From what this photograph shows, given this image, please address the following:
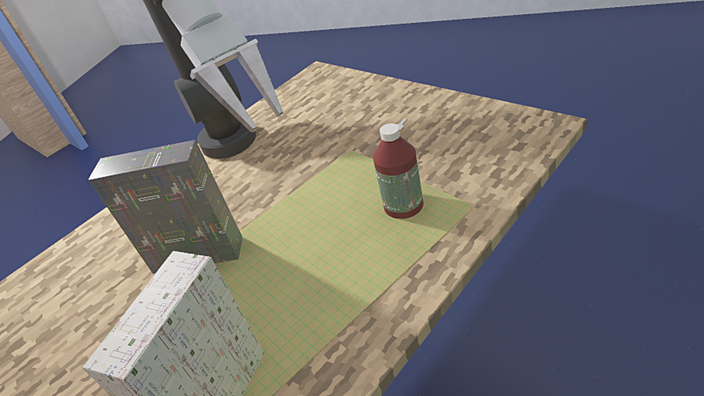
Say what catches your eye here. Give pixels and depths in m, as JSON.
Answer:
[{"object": "box", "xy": [168, 203], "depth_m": 0.800}, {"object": "bottle", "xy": [397, 174], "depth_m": 0.817}]

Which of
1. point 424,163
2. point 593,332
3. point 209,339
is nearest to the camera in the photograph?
point 209,339

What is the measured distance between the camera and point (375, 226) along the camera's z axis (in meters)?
0.88

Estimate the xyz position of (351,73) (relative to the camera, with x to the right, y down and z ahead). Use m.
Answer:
(-0.001, -0.317, 1.317)

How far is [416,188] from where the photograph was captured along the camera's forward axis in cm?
85.1

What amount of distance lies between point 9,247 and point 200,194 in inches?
76.51

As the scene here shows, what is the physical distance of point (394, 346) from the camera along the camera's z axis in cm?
69.9

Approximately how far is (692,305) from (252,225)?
1.23 metres

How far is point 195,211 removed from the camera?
81.2cm

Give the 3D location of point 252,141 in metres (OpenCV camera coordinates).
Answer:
(-0.222, -0.127, 1.155)

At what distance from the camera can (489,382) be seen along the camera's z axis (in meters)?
1.36

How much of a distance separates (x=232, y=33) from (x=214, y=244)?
346 mm

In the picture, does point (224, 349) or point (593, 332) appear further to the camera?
point (593, 332)

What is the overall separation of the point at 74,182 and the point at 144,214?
6.680 feet

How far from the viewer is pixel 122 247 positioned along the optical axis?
978 millimetres

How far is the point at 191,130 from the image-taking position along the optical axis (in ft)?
8.91

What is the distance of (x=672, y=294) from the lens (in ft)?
4.75

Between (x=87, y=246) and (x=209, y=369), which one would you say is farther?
(x=87, y=246)
